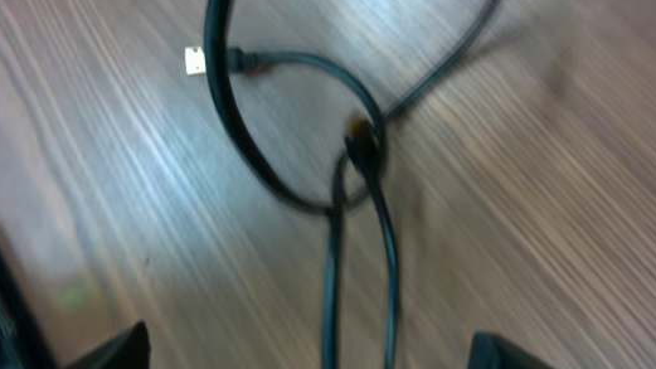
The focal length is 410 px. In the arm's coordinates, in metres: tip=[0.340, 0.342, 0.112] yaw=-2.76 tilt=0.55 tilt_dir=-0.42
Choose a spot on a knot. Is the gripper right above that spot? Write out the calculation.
Knot: at (363, 145)
Where the gripper would land: (410, 259)
Error right in the image ≈ -0.024 m
Error up in the image ≈ 0.058 m
Image right, in the arm's axes = (cos(yaw), sin(yaw)) = (cos(-2.76), sin(-2.76)) = (-0.928, -0.372)
Image up, in the arm's axes = (-sin(yaw), cos(yaw)) = (0.372, -0.928)
Move = error right × image right + error up × image up = -0.024 × (-0.928, -0.372) + 0.058 × (0.372, -0.928) = (0.044, -0.045) m
Target = tip + move = (0.340, 0.342) + (0.044, -0.045) = (0.384, 0.297) m
Distance to move = √(0.044² + (-0.045)²) = 0.063 m
Lined up (within 0.02 m)? 0.063 ≥ 0.02, so no
